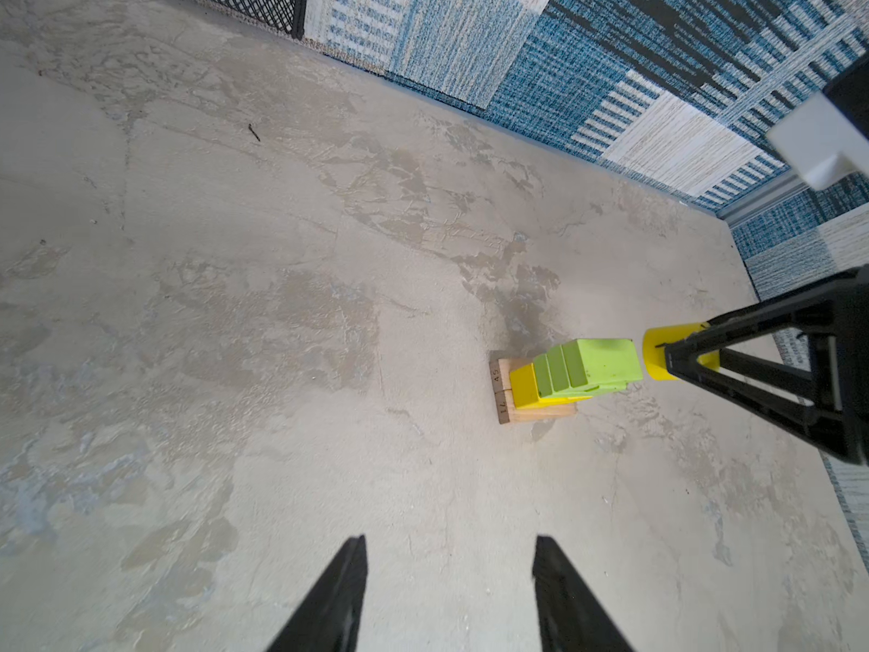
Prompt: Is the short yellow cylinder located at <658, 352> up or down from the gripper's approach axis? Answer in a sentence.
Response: It's down.

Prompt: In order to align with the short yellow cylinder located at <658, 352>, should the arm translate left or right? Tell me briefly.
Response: The short yellow cylinder located at <658, 352>? right.

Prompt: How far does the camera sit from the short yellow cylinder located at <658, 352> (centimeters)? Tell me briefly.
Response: 21.4cm.

